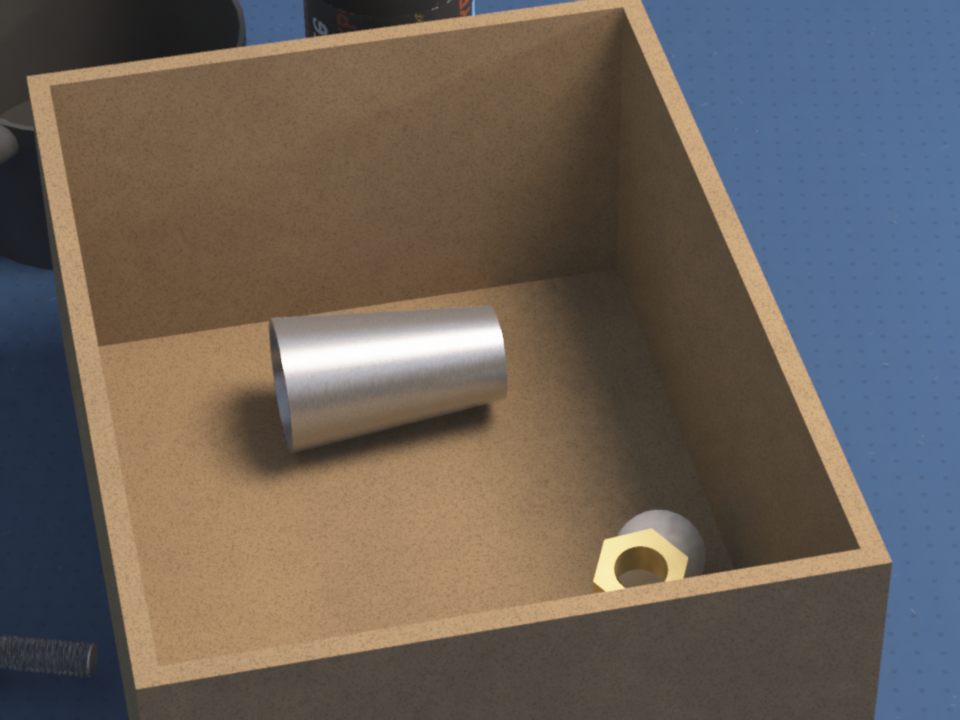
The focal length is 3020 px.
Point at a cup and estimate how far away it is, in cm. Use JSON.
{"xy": [382, 370], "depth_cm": 144.9}
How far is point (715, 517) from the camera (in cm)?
144.4
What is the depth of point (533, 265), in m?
1.57
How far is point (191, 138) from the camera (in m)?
1.47
